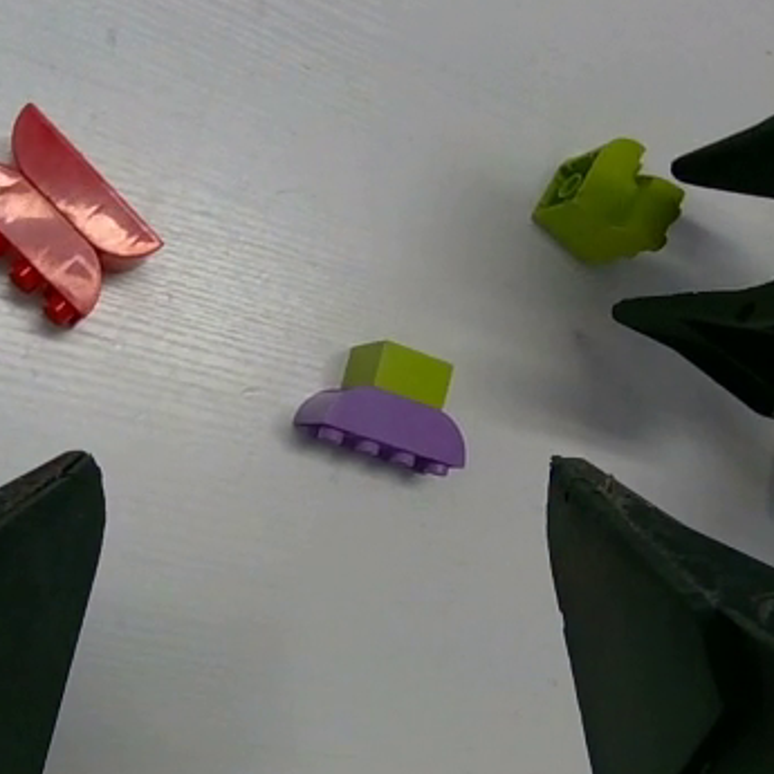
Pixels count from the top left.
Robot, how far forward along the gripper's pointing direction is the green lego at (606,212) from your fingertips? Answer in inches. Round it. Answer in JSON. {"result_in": 9}
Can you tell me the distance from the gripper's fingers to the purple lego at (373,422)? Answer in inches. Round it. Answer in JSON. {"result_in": 7}
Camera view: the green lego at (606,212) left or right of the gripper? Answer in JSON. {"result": "right"}
